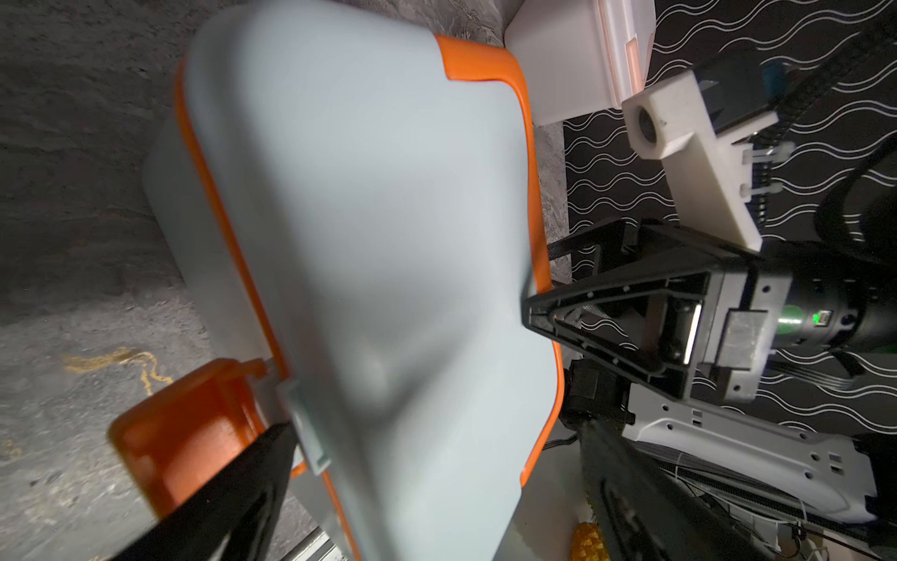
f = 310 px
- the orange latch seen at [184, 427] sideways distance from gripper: 6.9 centimetres to the left.
